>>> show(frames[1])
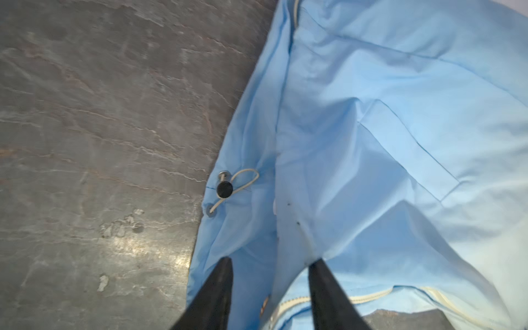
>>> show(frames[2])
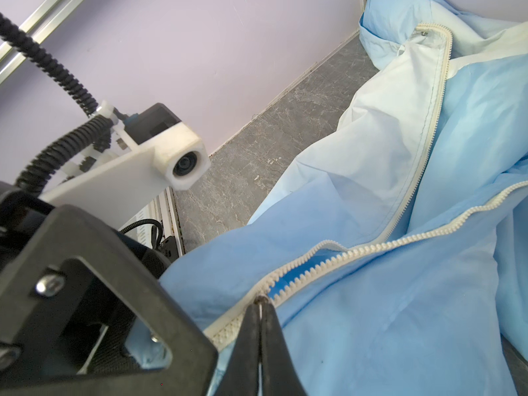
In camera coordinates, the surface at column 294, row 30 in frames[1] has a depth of 6.9 in.
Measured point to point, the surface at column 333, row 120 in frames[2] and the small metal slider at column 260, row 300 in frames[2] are 18.1 in apart.
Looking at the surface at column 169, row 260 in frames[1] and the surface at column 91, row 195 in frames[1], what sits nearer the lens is the surface at column 91, row 195 in frames[1].
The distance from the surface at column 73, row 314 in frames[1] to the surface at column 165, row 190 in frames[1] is 5.1 in.
